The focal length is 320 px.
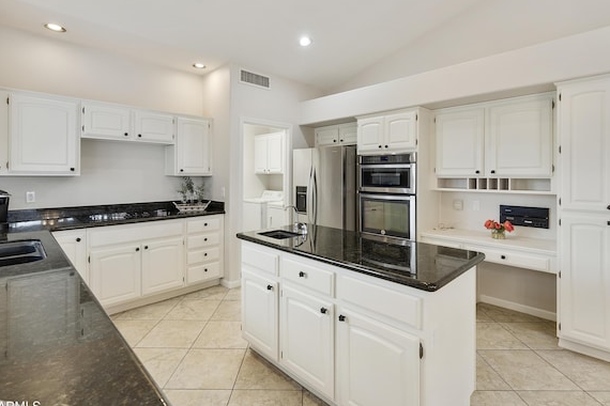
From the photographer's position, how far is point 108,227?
10.5ft

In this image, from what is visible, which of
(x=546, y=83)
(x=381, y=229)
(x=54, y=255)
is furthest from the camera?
(x=381, y=229)

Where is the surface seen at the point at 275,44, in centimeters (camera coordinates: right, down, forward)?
(-34, -187, 372)

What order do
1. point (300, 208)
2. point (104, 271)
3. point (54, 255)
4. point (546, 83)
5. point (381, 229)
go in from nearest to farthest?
point (54, 255)
point (546, 83)
point (104, 271)
point (381, 229)
point (300, 208)

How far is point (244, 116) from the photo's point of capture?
161 inches

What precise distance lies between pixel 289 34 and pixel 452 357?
3451mm

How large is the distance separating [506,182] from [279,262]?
2.56 meters

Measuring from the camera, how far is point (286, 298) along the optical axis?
6.84 ft

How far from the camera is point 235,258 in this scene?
4126 mm

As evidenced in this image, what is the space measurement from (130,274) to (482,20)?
4.63m

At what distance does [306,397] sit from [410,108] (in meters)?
2.92

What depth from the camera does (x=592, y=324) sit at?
2.49m

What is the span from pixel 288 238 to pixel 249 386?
1.03m

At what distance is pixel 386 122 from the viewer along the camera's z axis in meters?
3.66

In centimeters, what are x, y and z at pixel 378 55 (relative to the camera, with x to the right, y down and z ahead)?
(98, -197, 421)

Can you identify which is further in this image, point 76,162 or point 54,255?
point 76,162

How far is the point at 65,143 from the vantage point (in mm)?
3164

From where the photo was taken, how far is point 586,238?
98.0 inches

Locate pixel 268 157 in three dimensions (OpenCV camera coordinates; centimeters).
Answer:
(-61, -76, 531)

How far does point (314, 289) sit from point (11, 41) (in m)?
3.81

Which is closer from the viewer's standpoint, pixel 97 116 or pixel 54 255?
pixel 54 255

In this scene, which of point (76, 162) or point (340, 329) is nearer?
point (340, 329)

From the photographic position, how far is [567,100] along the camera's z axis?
99.6 inches
